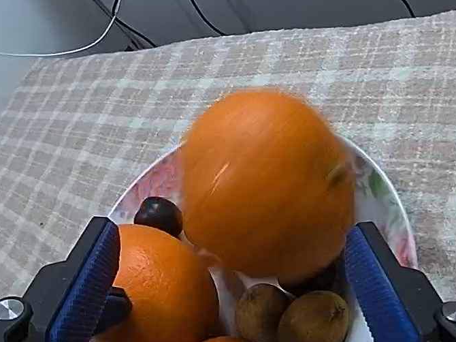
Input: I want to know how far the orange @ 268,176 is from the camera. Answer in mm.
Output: 128 mm
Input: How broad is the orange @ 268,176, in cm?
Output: 5.9 cm
